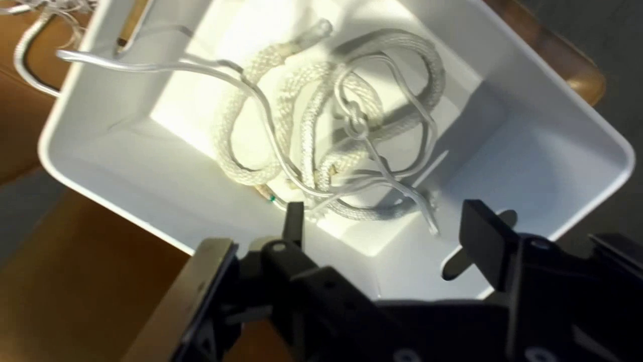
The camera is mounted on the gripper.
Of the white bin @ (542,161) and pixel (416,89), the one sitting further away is pixel (416,89).
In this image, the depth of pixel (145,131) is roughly 41.9 centimeters.
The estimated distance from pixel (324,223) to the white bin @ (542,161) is 26.5 centimeters.
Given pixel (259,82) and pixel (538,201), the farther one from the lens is pixel (259,82).
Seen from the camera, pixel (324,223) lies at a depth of 49.8 centimeters.
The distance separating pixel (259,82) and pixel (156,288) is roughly 24.4 centimeters.
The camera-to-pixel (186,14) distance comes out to 36.3 centimeters.
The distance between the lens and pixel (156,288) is 37.3 centimeters.
